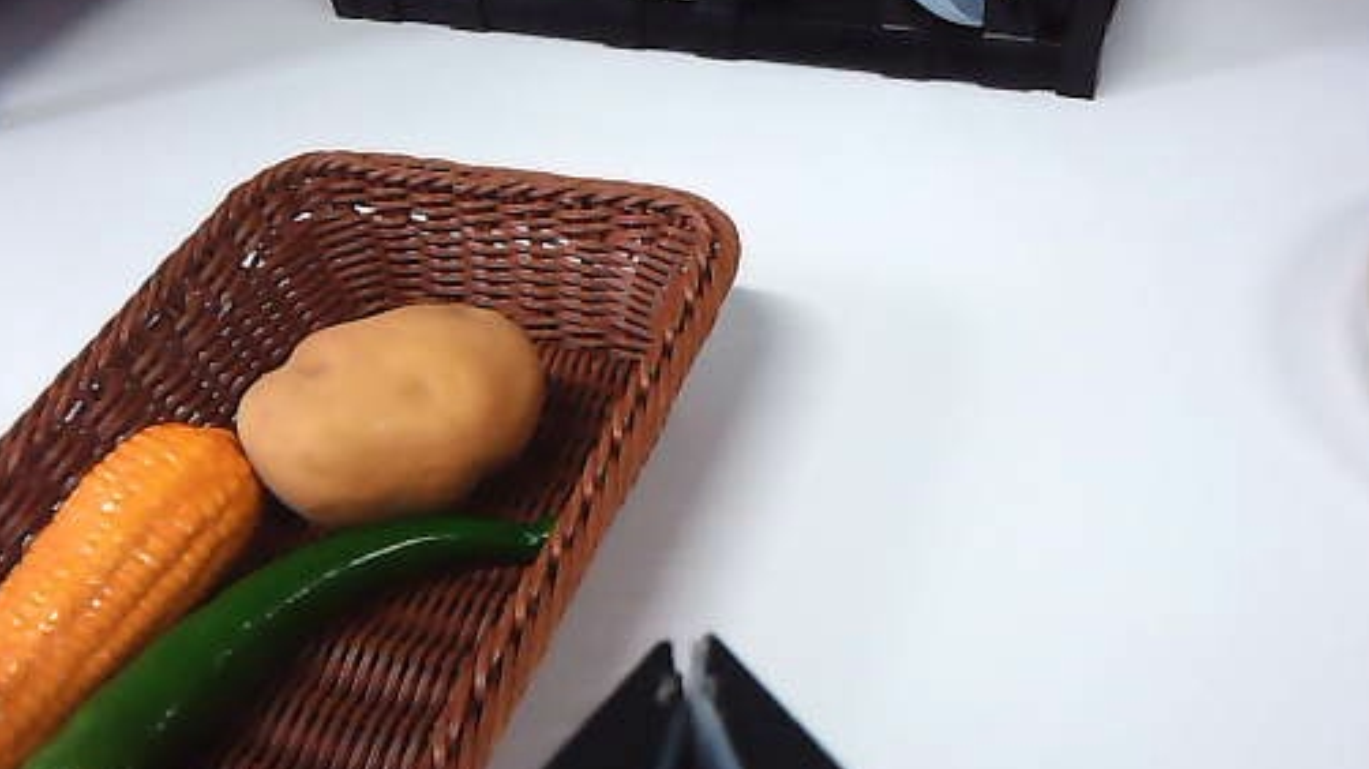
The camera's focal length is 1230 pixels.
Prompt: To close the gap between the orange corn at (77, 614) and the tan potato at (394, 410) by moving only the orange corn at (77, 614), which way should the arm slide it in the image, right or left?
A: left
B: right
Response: B

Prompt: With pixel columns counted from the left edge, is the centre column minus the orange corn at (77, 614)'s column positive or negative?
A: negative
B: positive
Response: B

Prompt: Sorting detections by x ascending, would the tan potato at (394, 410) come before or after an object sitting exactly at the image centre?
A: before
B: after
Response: A

